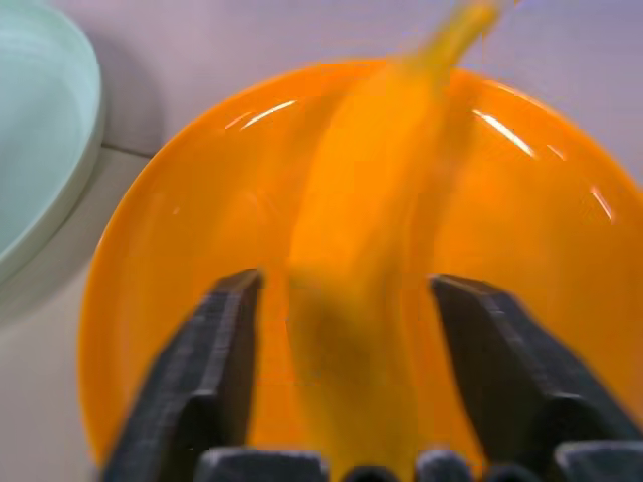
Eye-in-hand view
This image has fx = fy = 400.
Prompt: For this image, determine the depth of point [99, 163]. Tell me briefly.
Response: From where the picture was taken, point [99, 163] is about 0.186 m away.

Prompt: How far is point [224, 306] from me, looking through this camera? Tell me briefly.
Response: In this image, the depth of point [224, 306] is roughly 0.075 m.

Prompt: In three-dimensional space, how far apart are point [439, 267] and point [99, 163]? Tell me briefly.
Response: From point [439, 267] to point [99, 163] it is 0.160 m.

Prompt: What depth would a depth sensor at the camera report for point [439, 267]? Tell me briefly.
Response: In this image, the depth of point [439, 267] is roughly 0.152 m.

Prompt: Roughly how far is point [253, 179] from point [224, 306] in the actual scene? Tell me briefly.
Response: Going straight from point [253, 179] to point [224, 306] covers 0.103 m.

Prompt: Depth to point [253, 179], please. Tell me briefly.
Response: Point [253, 179] appears at a camera distance of 0.171 m.

